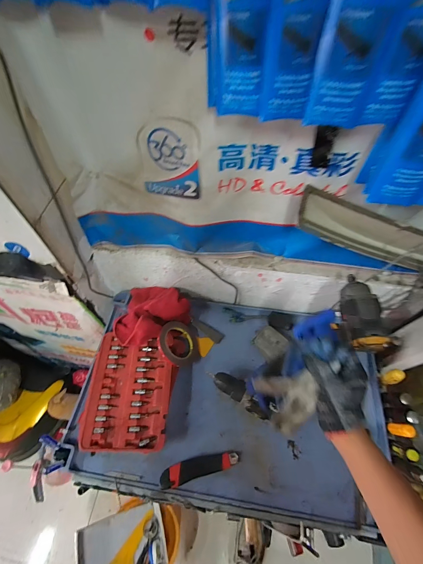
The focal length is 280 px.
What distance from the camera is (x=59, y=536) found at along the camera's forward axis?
1177 millimetres

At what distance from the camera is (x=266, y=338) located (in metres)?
0.706

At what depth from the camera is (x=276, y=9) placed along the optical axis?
0.903ft

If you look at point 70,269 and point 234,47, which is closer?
point 234,47

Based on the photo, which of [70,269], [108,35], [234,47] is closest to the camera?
[234,47]

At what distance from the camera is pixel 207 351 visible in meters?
0.715

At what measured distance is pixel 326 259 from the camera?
607 millimetres

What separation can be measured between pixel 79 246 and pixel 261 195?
0.400 metres

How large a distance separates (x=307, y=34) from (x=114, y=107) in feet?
0.960

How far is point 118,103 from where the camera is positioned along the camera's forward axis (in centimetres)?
43.0

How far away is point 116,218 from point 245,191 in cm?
28.9

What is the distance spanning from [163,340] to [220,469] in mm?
293

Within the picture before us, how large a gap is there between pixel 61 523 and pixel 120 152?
4.973ft

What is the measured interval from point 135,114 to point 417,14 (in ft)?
1.184

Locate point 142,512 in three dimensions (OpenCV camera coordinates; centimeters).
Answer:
(-28.5, 95.4, 115.2)

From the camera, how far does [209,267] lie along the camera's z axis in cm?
64.5

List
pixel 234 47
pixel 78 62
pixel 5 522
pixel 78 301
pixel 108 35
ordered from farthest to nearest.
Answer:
pixel 5 522 → pixel 78 301 → pixel 78 62 → pixel 108 35 → pixel 234 47

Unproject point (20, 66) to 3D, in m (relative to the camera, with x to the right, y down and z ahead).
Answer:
(-0.262, -0.295, 0.381)

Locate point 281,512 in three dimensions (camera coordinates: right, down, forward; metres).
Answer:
(0.136, 0.448, 0.540)

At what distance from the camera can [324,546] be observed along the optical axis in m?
1.158

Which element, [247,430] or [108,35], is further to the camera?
[247,430]

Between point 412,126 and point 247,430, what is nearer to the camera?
point 412,126

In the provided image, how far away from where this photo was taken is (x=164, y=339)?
664 millimetres
